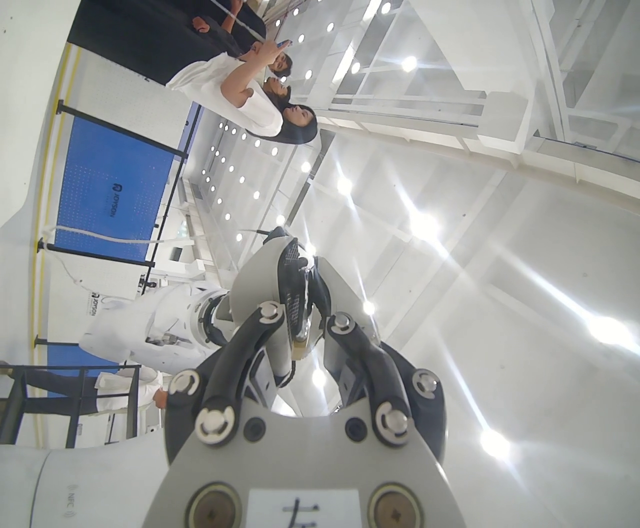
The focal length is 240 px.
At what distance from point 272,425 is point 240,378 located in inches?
0.72

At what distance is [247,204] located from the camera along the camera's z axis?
6499 mm

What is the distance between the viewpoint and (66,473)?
286 millimetres

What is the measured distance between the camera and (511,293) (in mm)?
2639

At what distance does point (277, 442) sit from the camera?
0.203ft

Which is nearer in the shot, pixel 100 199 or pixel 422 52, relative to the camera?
pixel 100 199

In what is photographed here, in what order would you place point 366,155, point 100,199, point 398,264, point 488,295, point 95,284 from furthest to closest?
point 366,155 → point 398,264 → point 488,295 → point 95,284 → point 100,199

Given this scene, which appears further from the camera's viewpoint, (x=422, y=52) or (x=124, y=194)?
(x=422, y=52)

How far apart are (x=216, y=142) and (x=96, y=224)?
20.791 ft

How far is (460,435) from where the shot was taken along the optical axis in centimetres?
266.8

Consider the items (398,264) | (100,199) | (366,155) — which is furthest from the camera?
(366,155)

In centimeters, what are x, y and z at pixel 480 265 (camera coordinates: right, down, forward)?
(208.3, 1.8, 288.0)

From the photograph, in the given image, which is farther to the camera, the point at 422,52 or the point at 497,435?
the point at 422,52

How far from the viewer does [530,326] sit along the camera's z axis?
244.1 centimetres

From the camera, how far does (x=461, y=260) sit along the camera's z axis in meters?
3.02

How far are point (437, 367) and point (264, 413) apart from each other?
3.59m

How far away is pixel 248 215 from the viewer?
252.51 inches

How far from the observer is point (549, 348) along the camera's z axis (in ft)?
7.48

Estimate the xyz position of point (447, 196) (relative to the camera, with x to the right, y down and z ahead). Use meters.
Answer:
(1.902, -0.939, 3.273)

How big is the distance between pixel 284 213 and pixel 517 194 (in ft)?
13.65

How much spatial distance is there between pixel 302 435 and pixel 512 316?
341.7 centimetres

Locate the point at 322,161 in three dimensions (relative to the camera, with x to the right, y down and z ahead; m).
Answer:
(0.249, -2.156, 5.008)

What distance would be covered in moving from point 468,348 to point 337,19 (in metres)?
6.76
